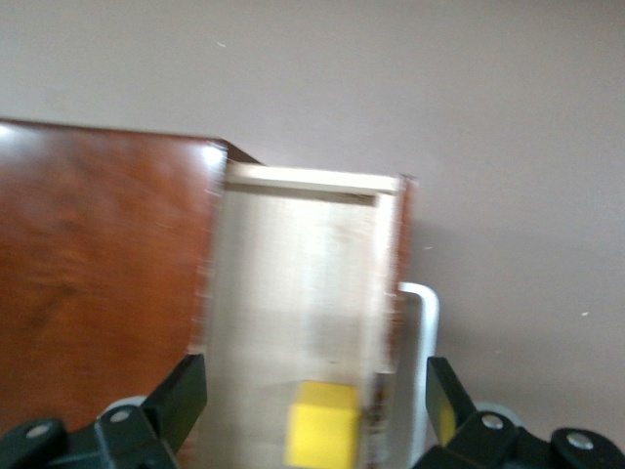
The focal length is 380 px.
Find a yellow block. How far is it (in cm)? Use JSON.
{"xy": [324, 414], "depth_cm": 28.2}
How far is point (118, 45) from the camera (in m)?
0.481
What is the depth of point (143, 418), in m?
0.106
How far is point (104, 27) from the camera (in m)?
0.482
